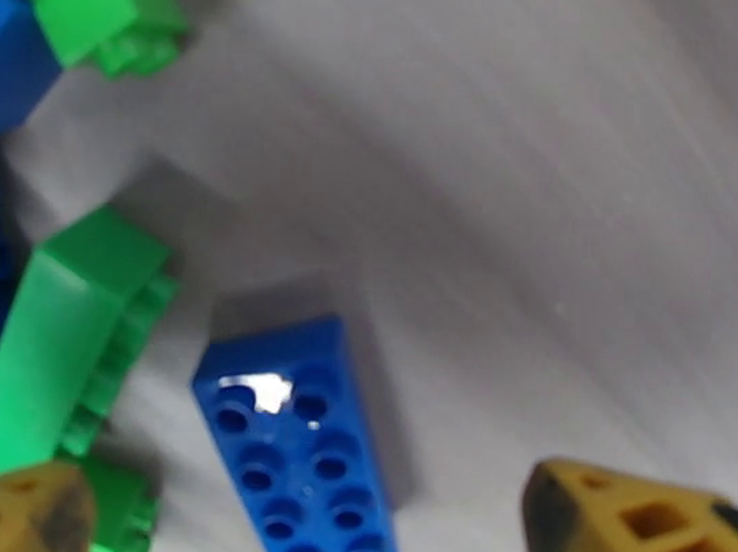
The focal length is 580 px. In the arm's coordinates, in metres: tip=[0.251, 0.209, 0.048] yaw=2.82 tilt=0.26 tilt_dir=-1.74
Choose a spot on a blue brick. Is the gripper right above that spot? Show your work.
Blue brick: at (278, 399)
Going straight down, the gripper lands at: (328, 443)
Error right in the picture: about -0.009 m
Error up in the picture: about 0.009 m
Picture right, in the arm's axes = (cos(yaw), sin(yaw)) = (cos(2.82), sin(2.82)) = (-0.949, 0.316)
Picture up, in the arm's axes = (-sin(yaw), cos(yaw)) = (-0.316, -0.949)
Move = error right * picture right + error up * picture up = -0.009 * (-0.949, 0.316) + 0.009 * (-0.316, -0.949) = (0.006, -0.011) m
Goal = tip + move = (0.251, 0.209) + (0.006, -0.011) = (0.257, 0.198) m
Distance to move = sqrt(0.006^2 + (-0.011)^2) = 0.013 m
Lined up (within 0.02 m)? 0.013 < 0.02, so yes
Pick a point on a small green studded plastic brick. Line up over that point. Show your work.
Small green studded plastic brick: at (93, 295)
Going straight down, the gripper lands at: (328, 443)
Error right in the picture: about -0.040 m
Error up in the picture: about 0.034 m
Picture right, in the arm's axes = (cos(yaw), sin(yaw)) = (cos(2.82), sin(2.82)) = (-0.949, 0.316)
Picture up, in the arm's axes = (-sin(yaw), cos(yaw)) = (-0.316, -0.949)
Move = error right * picture right + error up * picture up = -0.040 * (-0.949, 0.316) + 0.034 * (-0.316, -0.949) = (0.027, -0.045) m
Goal = tip + move = (0.251, 0.209) + (0.027, -0.045) = (0.278, 0.164) m
Distance to move = sqrt(0.027^2 + (-0.045)^2) = 0.052 m
Already lined up (within 0.02 m)? 0.052 >= 0.02, so no
